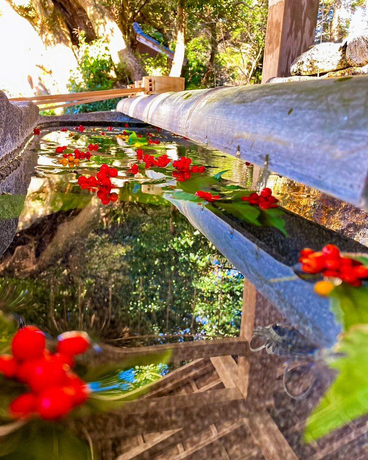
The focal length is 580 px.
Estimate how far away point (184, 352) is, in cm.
141.4
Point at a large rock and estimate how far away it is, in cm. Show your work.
Position in the image: (320, 60)
Opposite edges: (290, 68), (345, 53)
Size in pixels = √((345 - 290)² + (68 - 53)²) = 57 px
Actual size ≈ 35.0 cm
Depth = focal length × actual size / size in pixels = 580 × 35.0 / 57 = 356.1 cm
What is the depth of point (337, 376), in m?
1.328
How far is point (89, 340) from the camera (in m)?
1.407
